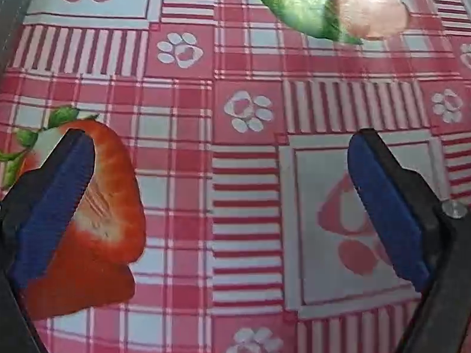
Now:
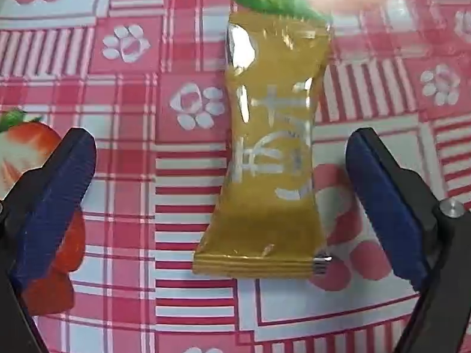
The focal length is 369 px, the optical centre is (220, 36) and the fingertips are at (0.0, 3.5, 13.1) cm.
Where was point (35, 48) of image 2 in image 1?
[86, 46]
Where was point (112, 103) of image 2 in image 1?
[169, 106]
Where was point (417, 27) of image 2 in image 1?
[431, 54]
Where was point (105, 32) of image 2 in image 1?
[159, 37]
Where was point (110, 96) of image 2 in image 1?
[167, 99]
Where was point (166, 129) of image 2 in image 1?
[221, 131]
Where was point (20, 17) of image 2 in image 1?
[67, 14]
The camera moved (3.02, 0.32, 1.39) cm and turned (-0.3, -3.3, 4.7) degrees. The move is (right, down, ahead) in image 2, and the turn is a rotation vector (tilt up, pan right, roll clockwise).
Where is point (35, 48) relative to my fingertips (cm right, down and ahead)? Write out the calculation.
Match in image 1: (86, 46)
Lens distortion: too large to triangulate
Depth ≈ 14.4 cm
Right of the camera ≈ -7.9 cm
Down from the camera ≈ 0.5 cm
From the fingertips = (right, down, depth) - fingertips = (-7.9, 0.5, 14.4) - (0.0, 3.5, 13.1) = (-7.9, -3.0, 1.3) cm
Is that point where the fingertips would close? no
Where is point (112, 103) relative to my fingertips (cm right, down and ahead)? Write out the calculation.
Match in image 1: (169, 106)
Lens distortion: small
With the camera's turn undone = (169, 106) rotated by (0.3, 3.3, -4.7) degrees = (196, 107)
Shift in x = 196 - 112 = 84 px
Pixels from centre = 196 - 220 = -24 px
Depth = (focal length · move right - pixels from centre · move ahead) / shift = (369 · 3.02 - (-24) · 1.39) / 84 = (1114.38 - (-33.36)) / 84 = 1147.74 / 84 = 13.7 cm
Right of the camera ≈ -4.1 cm
Down from the camera ≈ 2.6 cm
From the fingertips = (right, down, depth) - fingertips = (-4.1, 2.6, 13.7) - (0.0, 3.5, 13.1) = (-4.1, -0.9, 0.6) cm
Is that point where the fingertips would close? maybe
